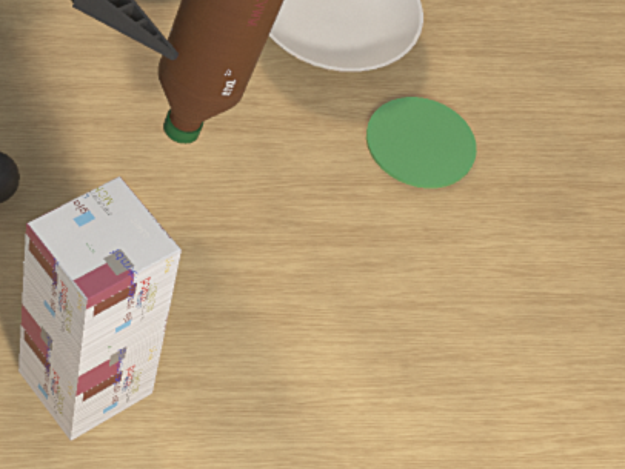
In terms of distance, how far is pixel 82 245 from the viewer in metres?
0.97

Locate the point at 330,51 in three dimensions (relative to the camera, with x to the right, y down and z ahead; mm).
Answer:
(16, -163, 1362)

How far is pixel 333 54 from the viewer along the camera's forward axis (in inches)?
53.55

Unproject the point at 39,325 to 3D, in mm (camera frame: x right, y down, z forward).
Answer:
(-188, 62, 1039)

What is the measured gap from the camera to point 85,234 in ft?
3.19

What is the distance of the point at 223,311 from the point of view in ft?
3.90

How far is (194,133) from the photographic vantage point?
3.920 ft

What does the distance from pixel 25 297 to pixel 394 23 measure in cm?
50.0

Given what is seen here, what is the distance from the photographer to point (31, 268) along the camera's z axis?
1.00 meters

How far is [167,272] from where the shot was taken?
993 mm

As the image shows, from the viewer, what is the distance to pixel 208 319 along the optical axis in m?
1.18

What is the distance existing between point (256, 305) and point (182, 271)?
0.212ft

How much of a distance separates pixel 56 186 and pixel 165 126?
0.11m

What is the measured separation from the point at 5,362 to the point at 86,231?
200mm
